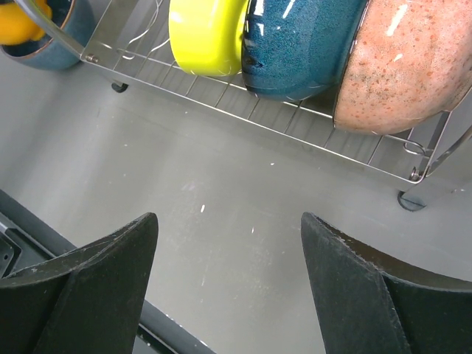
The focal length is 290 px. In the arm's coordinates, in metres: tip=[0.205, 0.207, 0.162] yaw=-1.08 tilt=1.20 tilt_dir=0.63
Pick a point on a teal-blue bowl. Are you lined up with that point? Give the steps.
Teal-blue bowl: at (297, 40)
Where the gripper would land if lowered straight down: (278, 242)
Error right in the image ≈ 0.041 m
Error up in the image ≈ 0.111 m
Image right, in the arm's axes = (cos(yaw), sin(yaw)) = (cos(-1.08), sin(-1.08)) = (0.471, -0.882)
Image up, in the arm's axes = (-sin(yaw), cos(yaw)) = (0.882, 0.471)
Move = error right * image right + error up * image up = 0.041 * (0.471, -0.882) + 0.111 * (0.882, 0.471) = (0.117, 0.016) m
Target = tip + move = (0.205, 0.207) + (0.117, 0.016) = (0.322, 0.223) m
Length of the move = sqrt(0.117^2 + 0.016^2) = 0.118 m
Lined up (within 0.02 m)? 0.118 >= 0.02, so no
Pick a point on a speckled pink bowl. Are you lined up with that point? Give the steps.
Speckled pink bowl: at (408, 71)
Where the gripper would land if lowered straight down: (278, 242)
Error right in the image ≈ 0.095 m
Error up in the image ≈ 0.071 m
Image right, in the arm's axes = (cos(yaw), sin(yaw)) = (cos(-1.08), sin(-1.08)) = (0.471, -0.882)
Image up, in the arm's axes = (-sin(yaw), cos(yaw)) = (0.882, 0.471)
Move = error right * image right + error up * image up = 0.095 * (0.471, -0.882) + 0.071 * (0.882, 0.471) = (0.107, -0.050) m
Target = tip + move = (0.205, 0.207) + (0.107, -0.050) = (0.312, 0.157) m
Length of the move = sqrt(0.107^2 + (-0.050)^2) = 0.118 m
Lined up (within 0.02 m)? 0.118 >= 0.02, so no
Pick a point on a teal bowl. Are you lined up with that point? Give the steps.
Teal bowl: at (72, 15)
Where the gripper would land if lowered straight down: (278, 242)
Error right in the image ≈ -0.241 m
Error up in the image ≈ 0.286 m
Image right, in the arm's axes = (cos(yaw), sin(yaw)) = (cos(-1.08), sin(-1.08)) = (0.471, -0.882)
Image up, in the arm's axes = (-sin(yaw), cos(yaw)) = (0.882, 0.471)
Move = error right * image right + error up * image up = -0.241 * (0.471, -0.882) + 0.286 * (0.882, 0.471) = (0.139, 0.347) m
Target = tip + move = (0.205, 0.207) + (0.139, 0.347) = (0.344, 0.554) m
Length of the move = sqrt(0.139^2 + 0.347^2) = 0.374 m
Lined up (within 0.02 m)? 0.374 >= 0.02, so no
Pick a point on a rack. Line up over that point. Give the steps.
Rack: at (128, 46)
Where the gripper would land if lowered straight down: (278, 242)
Error right in the image ≈ -0.203 m
Error up in the image ≈ 0.281 m
Image right, in the arm's axes = (cos(yaw), sin(yaw)) = (cos(-1.08), sin(-1.08)) = (0.471, -0.882)
Image up, in the arm's axes = (-sin(yaw), cos(yaw)) = (0.882, 0.471)
Move = error right * image right + error up * image up = -0.203 * (0.471, -0.882) + 0.281 * (0.882, 0.471) = (0.152, 0.311) m
Target = tip + move = (0.205, 0.207) + (0.152, 0.311) = (0.357, 0.518) m
Length of the move = sqrt(0.152^2 + 0.311^2) = 0.346 m
Lined up to begin with (within 0.02 m)? 0.346 >= 0.02, so no
